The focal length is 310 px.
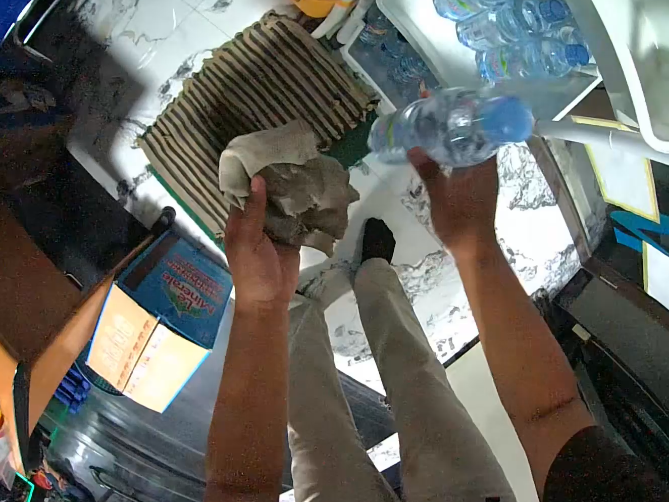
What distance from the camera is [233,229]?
0.995 feet

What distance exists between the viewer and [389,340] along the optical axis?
709 millimetres

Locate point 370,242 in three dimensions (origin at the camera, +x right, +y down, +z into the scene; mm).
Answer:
(110, -27, 951)

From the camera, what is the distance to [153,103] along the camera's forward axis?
0.716 m

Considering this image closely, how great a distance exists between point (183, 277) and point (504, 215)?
3.426 ft

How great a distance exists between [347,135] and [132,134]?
2.105ft

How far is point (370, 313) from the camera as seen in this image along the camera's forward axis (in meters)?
0.814

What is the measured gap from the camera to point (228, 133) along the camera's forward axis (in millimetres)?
759

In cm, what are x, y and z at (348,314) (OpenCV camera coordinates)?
(4.8, 22.3, 107.1)

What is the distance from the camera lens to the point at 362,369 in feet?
3.894

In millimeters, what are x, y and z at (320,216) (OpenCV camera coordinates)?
(-15, -37, 336)

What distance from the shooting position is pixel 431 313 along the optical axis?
1.103 m

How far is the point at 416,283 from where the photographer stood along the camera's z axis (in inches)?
41.22

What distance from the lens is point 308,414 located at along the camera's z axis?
0.607m
